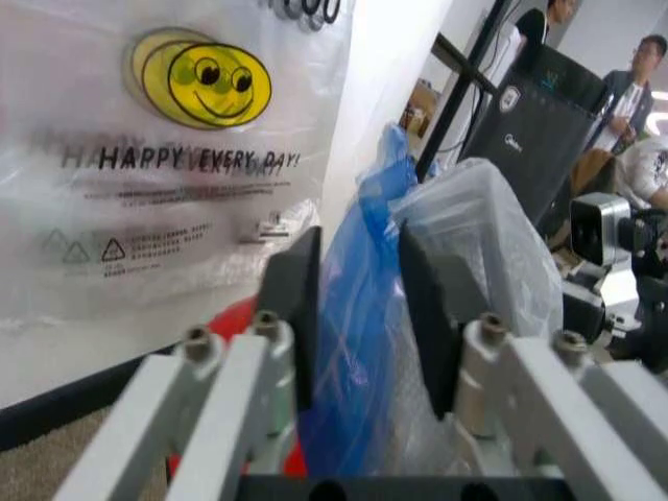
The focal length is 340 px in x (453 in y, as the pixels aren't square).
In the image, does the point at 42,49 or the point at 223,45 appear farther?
the point at 223,45

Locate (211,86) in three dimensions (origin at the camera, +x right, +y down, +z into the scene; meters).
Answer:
(-0.113, -0.117, 0.316)

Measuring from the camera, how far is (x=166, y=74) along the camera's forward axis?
28.6cm

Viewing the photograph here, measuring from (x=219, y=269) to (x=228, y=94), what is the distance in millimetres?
155

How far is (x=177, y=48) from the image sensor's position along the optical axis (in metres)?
0.283

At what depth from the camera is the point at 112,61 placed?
25.3 centimetres

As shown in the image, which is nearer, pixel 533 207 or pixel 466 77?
pixel 533 207

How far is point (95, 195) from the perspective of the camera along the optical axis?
0.908ft

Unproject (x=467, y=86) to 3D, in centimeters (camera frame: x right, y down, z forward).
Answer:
(54.3, -49.9, 135.1)

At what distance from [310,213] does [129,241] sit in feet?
0.740

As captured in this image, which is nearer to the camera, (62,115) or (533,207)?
(62,115)

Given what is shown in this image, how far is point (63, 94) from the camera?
239 millimetres

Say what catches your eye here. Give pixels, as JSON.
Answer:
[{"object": "garbage bag", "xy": [361, 346]}]

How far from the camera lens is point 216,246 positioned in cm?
38.8

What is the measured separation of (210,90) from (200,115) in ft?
0.065

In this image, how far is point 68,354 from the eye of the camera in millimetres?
379

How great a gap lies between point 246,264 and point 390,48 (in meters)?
0.368

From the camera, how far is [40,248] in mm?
261
